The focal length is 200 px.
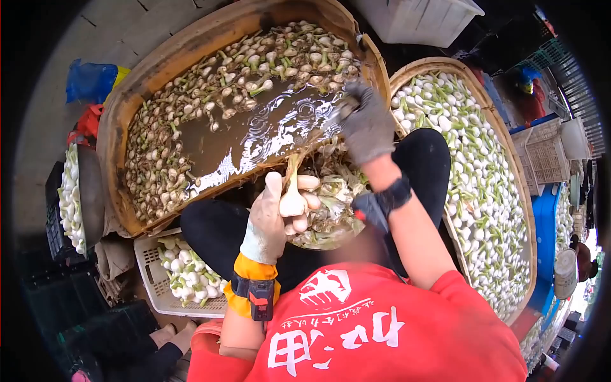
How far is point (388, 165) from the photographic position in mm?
270

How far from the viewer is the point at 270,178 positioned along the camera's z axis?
0.267 meters

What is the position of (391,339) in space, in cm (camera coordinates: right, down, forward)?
(9.2, 15.6, 17.1)

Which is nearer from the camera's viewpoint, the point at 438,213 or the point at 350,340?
the point at 350,340

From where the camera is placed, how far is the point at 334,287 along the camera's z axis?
11.15 inches

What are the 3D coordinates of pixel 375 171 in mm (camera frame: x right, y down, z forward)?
(91, -45, 267)

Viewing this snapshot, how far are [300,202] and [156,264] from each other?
859 millimetres

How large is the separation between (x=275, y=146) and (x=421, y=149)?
16.71 inches

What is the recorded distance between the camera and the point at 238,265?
0.270 m

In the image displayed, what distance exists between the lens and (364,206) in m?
0.269

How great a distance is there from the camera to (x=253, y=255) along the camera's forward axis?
0.266 metres

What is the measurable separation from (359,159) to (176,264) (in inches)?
31.84

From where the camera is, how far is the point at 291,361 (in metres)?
0.161

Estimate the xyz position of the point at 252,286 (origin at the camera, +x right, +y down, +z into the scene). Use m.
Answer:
(-0.078, 0.112, 0.239)

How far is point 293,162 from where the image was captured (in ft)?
0.914

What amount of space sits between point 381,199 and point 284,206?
14.3cm

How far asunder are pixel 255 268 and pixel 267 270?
2.4 centimetres

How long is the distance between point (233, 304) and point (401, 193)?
1.008ft

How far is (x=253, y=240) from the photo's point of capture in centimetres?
26.6
